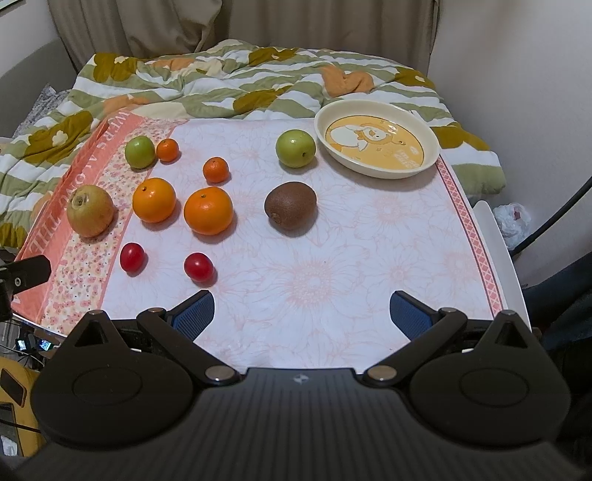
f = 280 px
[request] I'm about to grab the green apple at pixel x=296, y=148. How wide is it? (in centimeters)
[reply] 5.4 centimeters.
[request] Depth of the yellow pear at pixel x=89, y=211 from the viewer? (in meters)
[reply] 0.276 meters.
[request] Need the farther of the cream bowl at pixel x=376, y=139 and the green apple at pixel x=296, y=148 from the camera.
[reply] The cream bowl.
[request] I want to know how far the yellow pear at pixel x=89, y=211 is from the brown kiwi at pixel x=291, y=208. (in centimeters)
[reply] 25.8 centimeters.
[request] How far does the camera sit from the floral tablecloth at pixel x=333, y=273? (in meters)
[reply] 0.289 meters.
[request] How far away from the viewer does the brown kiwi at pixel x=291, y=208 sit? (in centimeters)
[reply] 29.8 centimeters.
